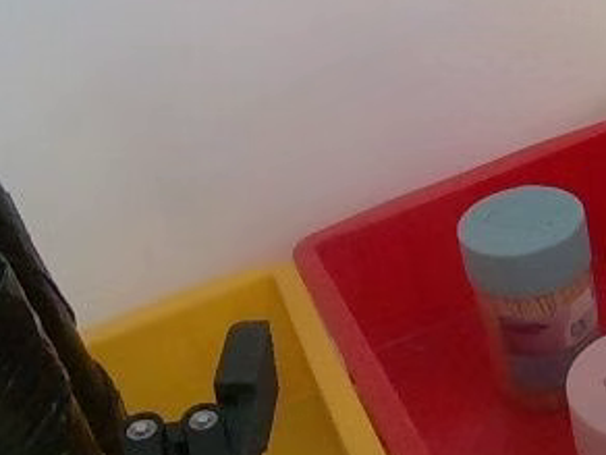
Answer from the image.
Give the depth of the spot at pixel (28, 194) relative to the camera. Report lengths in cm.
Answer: 36.4 cm.
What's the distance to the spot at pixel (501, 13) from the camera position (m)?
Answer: 0.397 m.
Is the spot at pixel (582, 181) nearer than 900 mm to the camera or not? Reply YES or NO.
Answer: YES.
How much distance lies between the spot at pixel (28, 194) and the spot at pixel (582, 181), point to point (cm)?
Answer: 25.2 cm.
